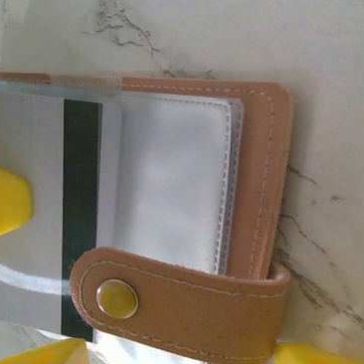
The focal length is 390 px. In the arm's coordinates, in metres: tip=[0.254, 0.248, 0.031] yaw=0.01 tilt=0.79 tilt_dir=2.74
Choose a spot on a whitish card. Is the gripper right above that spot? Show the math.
Whitish card: pixel (21, 146)
Spot straight below the gripper: (231, 332)
Error right in the picture ~ -0.064 m
Error up in the picture ~ 0.051 m
Picture right, in the arm's axes = (cos(yaw), sin(yaw)) = (cos(0.01), sin(0.01)) = (1.000, 0.010)
Picture up, in the arm's axes = (-sin(yaw), cos(yaw)) = (-0.010, 1.000)
Move = error right * picture right + error up * picture up = -0.064 * (1.000, 0.010) + 0.051 * (-0.010, 1.000) = (-0.065, 0.050) m
Target = tip + move = (0.254, 0.248) + (-0.065, 0.050) = (0.189, 0.298) m
Distance to move = sqrt((-0.065)**2 + 0.050**2) = 0.082 m
Lined up (within 0.02 m)? 0.082 >= 0.02, so no
